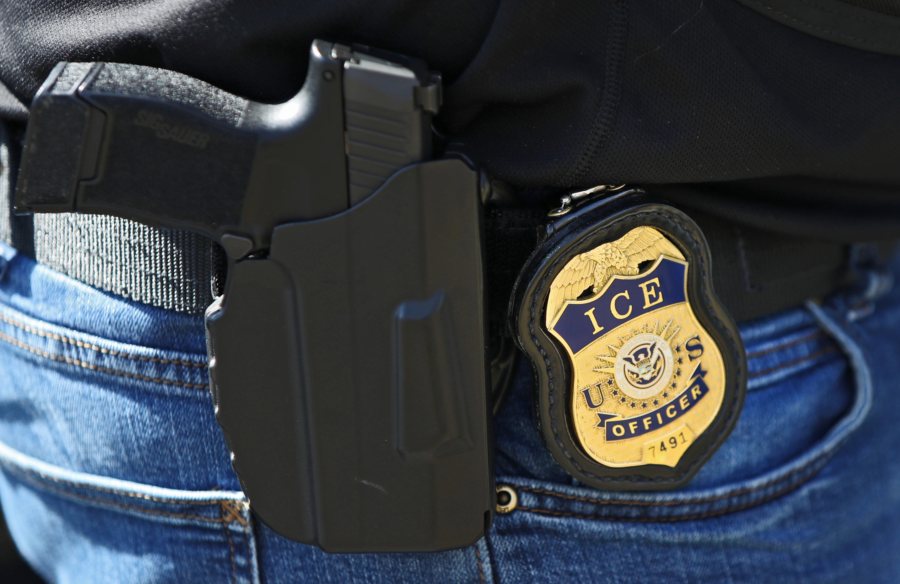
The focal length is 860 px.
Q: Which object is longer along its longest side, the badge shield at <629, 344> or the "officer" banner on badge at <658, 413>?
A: Size-wise, of the badge shield at <629, 344> and the "officer" banner on badge at <658, 413>, the bigger one is the badge shield.
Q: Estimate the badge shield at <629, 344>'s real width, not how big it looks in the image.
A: The badge shield at <629, 344> is roughly 2.3 inches across.
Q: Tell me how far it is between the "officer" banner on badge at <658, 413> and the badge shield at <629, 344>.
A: The segment joining the "officer" banner on badge at <658, 413> and the badge shield at <629, 344> has a length of 0.9 inches.
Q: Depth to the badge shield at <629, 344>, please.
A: The distance between the lens and the badge shield at <629, 344> is 9.6 inches.
